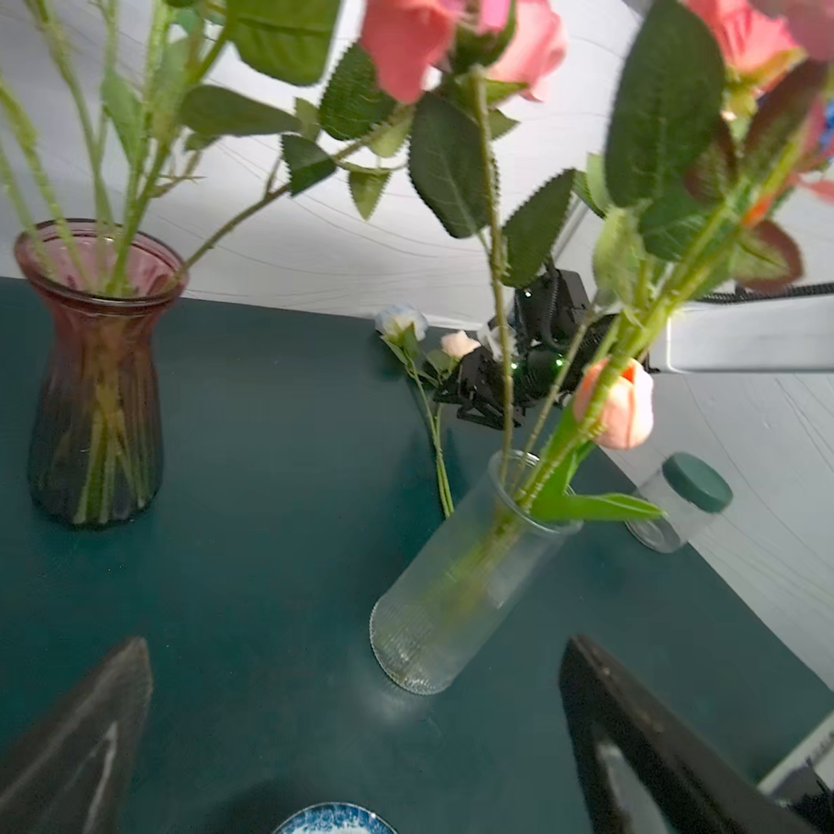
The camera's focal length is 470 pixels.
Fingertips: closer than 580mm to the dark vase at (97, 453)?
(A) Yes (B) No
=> (A)
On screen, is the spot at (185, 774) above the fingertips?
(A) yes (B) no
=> (B)
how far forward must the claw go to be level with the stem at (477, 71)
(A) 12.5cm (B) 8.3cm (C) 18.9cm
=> (C)
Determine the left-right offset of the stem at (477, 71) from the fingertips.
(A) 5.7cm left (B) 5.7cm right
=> (B)
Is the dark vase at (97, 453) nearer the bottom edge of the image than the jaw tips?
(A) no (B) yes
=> (A)
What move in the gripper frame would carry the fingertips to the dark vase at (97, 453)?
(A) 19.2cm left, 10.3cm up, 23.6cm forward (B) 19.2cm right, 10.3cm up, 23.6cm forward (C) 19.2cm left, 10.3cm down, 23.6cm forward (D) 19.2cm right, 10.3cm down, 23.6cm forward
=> (C)
